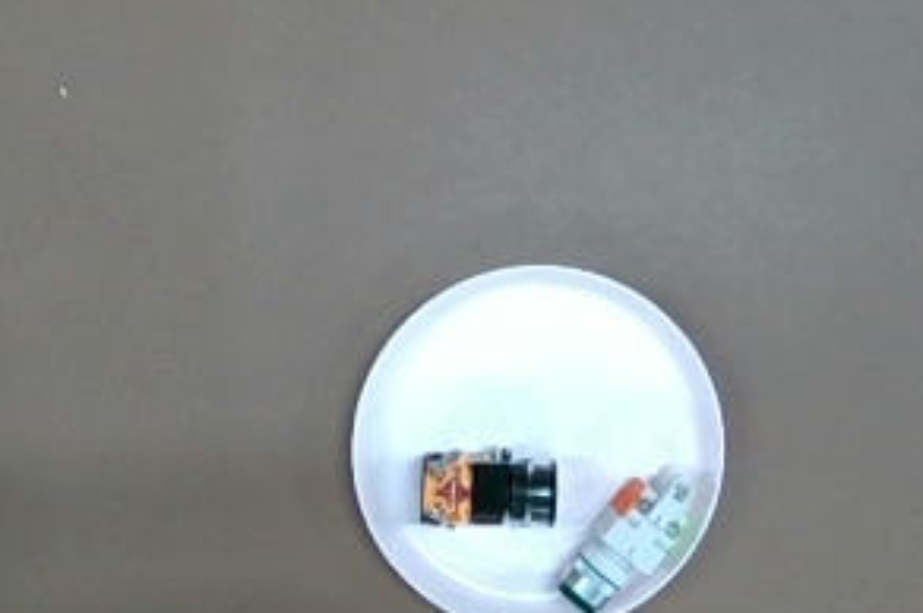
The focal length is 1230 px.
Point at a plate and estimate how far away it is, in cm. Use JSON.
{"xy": [542, 361], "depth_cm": 61.9}
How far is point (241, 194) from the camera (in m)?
0.618
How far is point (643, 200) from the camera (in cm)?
61.4
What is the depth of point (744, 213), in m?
0.614
